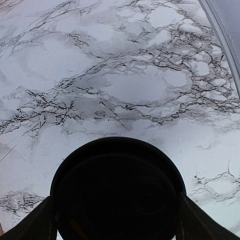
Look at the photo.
Taking depth into account, what's the distance between the surface at (227, 118) and the lid seen at (117, 180) (m)? Reply in plain English.
I'd say 0.194 metres.
Could you estimate how far the lid seen at (117, 180) is from the camera (m)? Reply in plain English.
It's roughly 0.091 metres from the lens.
What is the distance between the camera and the surface at (71, 26) (m)? Reply in plain English.
Estimated at 0.230 metres.
distance from the surface at (173, 78) to the surface at (131, 105) (m)? Reply in plain English.
About 0.068 metres.
